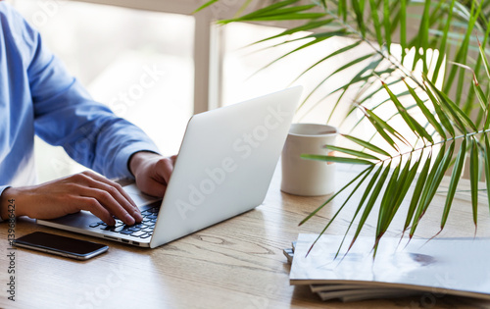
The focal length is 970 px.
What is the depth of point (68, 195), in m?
1.39
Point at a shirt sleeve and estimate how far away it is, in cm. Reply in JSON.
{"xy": [77, 116], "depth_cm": 180.5}
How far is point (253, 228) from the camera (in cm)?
141.2
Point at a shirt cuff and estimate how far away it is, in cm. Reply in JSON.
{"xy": [129, 153], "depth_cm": 164.7}
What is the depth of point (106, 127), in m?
1.80
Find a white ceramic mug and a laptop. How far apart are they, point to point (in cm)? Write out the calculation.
White ceramic mug: pixel (307, 168), depth: about 153.6 cm
Laptop: pixel (206, 173), depth: about 134.4 cm
Offset in the image plane: about 15.2 cm
Depth offset = 153.6 - 134.4 = 19.2 cm
Total distance = sqrt(offset in the image plane^2 + depth offset^2) = sqrt(15.2^2 + 19.2^2) = 24.5 cm
